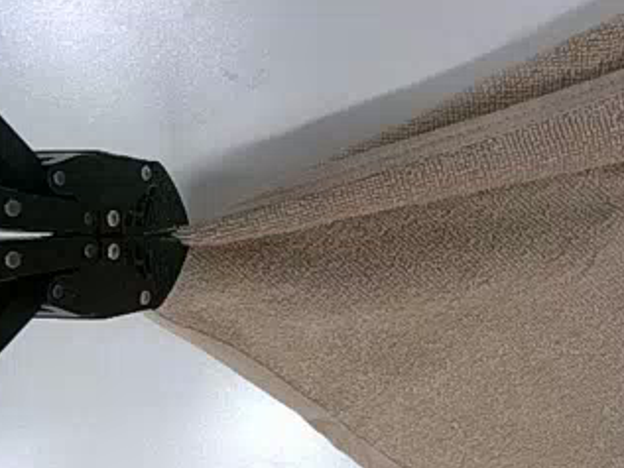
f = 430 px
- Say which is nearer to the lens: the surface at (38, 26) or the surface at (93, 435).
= surface at (38, 26)
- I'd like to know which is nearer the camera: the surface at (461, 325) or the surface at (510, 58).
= surface at (510, 58)
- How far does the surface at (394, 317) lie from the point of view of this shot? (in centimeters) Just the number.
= 21.6
